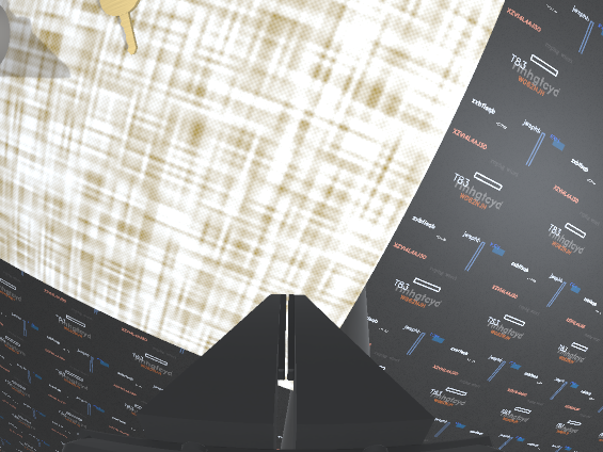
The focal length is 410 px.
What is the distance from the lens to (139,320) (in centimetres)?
28.3

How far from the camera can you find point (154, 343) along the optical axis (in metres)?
1.148

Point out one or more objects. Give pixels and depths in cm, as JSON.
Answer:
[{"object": "key", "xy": [122, 2], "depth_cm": 19.0}]

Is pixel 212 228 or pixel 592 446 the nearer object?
pixel 212 228

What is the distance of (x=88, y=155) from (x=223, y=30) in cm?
11.7

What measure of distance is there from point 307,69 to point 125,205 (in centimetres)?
14.2

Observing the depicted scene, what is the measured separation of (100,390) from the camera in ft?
4.223

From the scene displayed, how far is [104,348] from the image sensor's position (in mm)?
1187

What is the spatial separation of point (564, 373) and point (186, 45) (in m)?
1.377

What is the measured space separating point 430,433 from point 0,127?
140.5 cm

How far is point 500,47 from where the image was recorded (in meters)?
0.735

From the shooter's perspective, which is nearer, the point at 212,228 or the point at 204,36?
the point at 204,36

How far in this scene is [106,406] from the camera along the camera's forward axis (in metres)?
1.325

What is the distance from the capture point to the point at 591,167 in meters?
0.810

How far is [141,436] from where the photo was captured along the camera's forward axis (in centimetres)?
137.8

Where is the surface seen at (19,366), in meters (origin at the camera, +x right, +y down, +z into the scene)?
(-1.140, 0.572, 1.313)

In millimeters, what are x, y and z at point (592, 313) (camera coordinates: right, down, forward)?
(858, 253, 970)

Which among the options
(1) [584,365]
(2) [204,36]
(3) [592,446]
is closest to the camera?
(2) [204,36]
